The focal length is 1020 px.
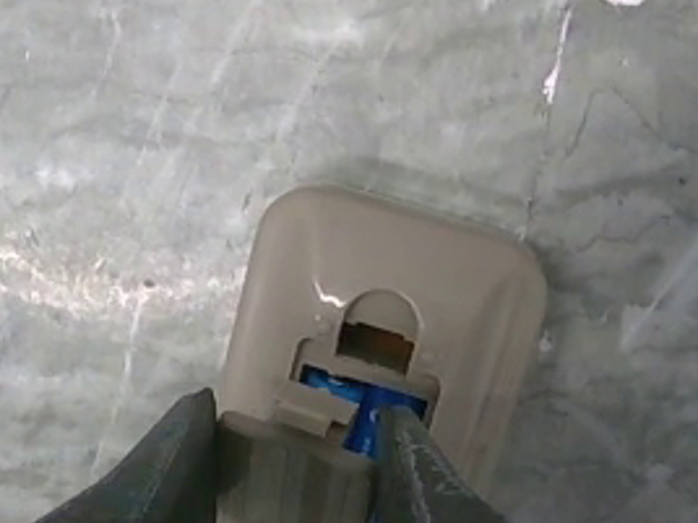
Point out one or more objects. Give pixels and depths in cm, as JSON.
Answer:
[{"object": "remote", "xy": [402, 261], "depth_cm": 16.3}]

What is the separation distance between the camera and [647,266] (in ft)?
0.578

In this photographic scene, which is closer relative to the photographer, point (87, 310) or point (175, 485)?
point (175, 485)

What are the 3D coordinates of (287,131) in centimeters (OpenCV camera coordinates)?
(-1.1, -2.3, 18.1)

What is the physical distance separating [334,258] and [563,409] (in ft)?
0.174

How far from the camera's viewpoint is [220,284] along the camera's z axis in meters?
0.188

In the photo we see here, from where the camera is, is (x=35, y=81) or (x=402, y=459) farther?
(x=35, y=81)

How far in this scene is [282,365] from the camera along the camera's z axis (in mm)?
164

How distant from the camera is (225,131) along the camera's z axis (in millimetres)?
183

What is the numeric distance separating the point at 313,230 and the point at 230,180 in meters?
0.028

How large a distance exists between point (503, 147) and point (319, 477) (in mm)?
64

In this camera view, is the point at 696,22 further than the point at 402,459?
Yes

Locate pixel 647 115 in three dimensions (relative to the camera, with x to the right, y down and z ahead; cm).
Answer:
(5.0, -2.4, 17.2)

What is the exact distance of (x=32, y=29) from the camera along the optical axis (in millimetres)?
184

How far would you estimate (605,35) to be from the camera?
0.559 ft

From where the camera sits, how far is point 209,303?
189 millimetres

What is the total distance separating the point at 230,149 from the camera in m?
0.183
